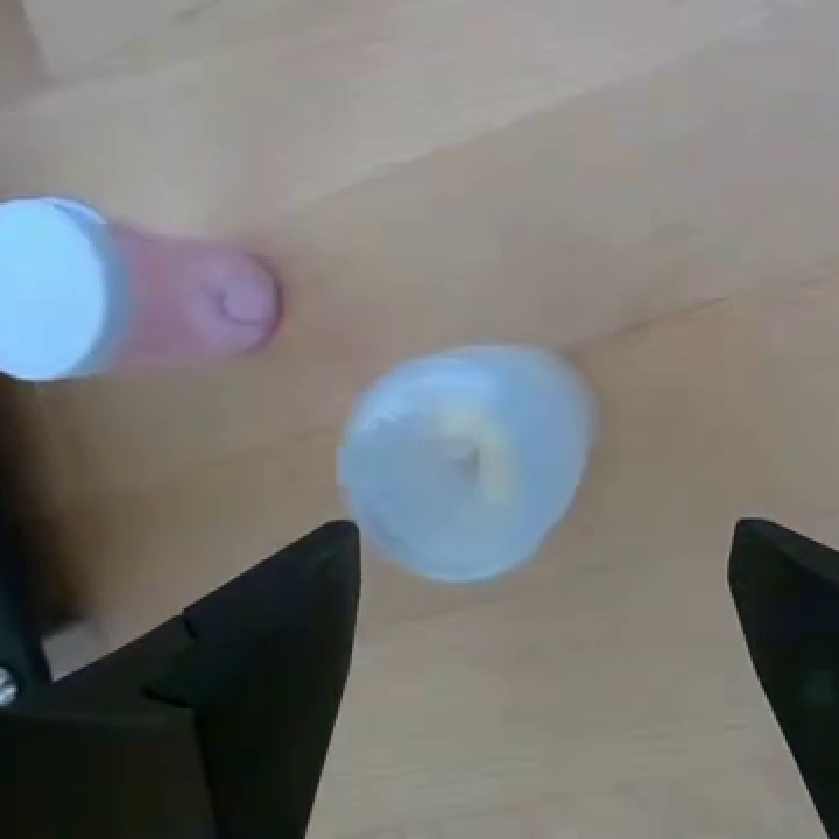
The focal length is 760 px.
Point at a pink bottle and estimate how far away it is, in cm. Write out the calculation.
Position in the image: (87, 294)
Opposite edges: (106, 219), (124, 370)
Apparent span = √((124 - 106)² + (370 - 219)²) = 152 px
Real span ≈ 2.4 cm
Distance from the camera = focal length × real span / apparent span = 760 × 2.4 / 152 = 12.0 cm
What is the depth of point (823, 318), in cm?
14.6
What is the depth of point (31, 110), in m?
0.179
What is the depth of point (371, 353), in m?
0.168
